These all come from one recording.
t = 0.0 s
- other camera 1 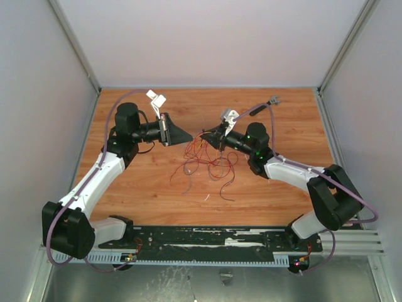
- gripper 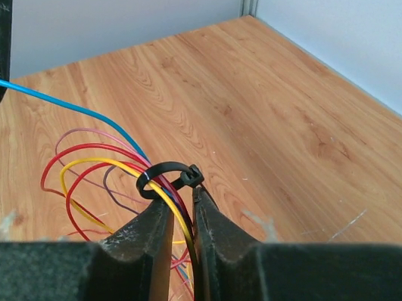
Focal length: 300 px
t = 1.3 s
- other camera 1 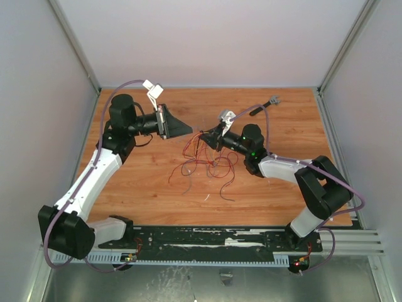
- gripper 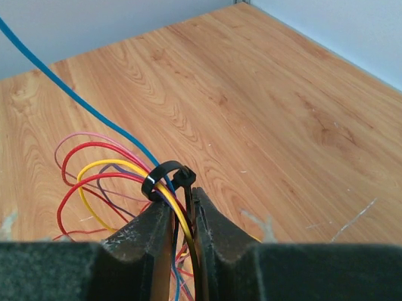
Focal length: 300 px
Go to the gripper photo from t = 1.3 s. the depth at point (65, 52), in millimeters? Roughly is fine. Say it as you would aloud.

Six hundred sixteen millimetres.

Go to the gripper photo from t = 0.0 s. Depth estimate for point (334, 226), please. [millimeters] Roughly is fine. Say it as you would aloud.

Three hundred sixty-seven millimetres.

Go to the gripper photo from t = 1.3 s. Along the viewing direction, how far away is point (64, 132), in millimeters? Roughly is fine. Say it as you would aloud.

Four hundred forty-six millimetres.

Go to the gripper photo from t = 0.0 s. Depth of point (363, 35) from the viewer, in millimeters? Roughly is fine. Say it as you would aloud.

Five hundred thirty-nine millimetres.

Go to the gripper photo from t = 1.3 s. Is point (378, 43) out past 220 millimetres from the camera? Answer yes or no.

Yes.

